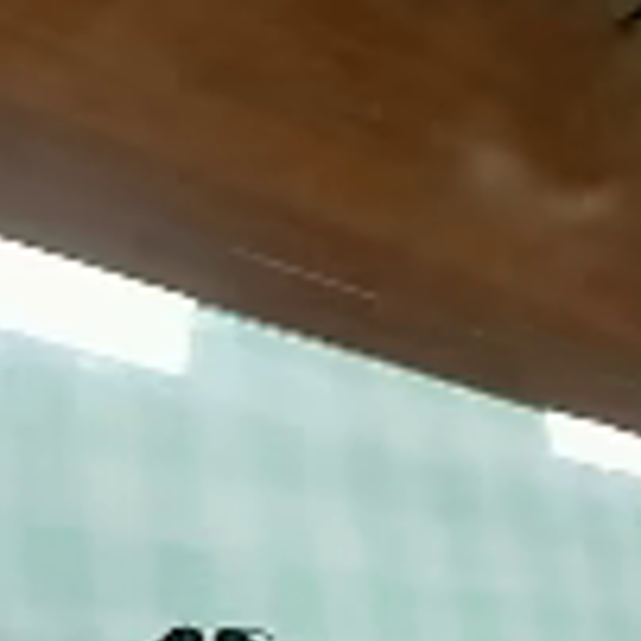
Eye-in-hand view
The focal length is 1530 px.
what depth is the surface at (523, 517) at ~925 millimetres.
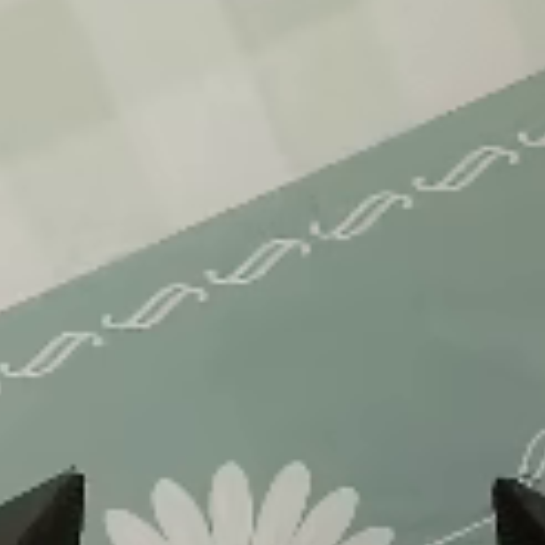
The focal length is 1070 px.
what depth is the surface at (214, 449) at ~341 millimetres.
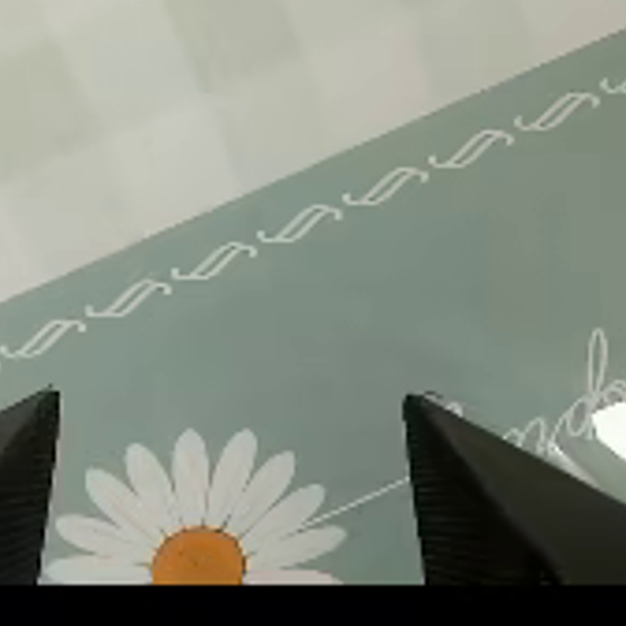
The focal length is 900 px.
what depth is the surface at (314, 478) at ~362 millimetres.
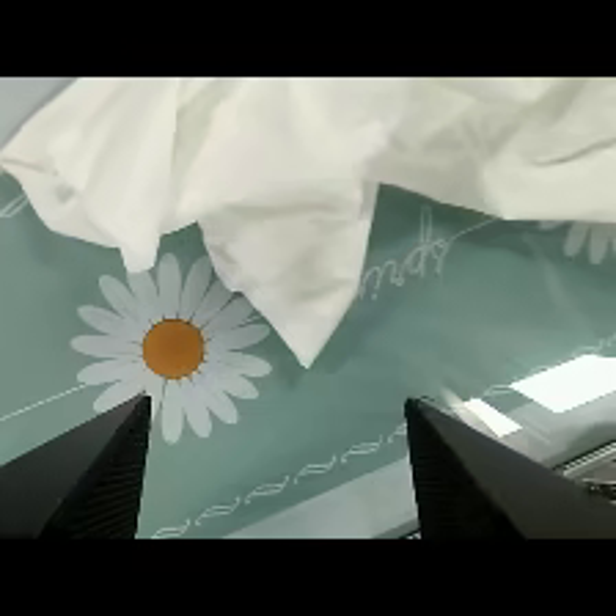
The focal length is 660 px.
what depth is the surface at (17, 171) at ~373 millimetres.
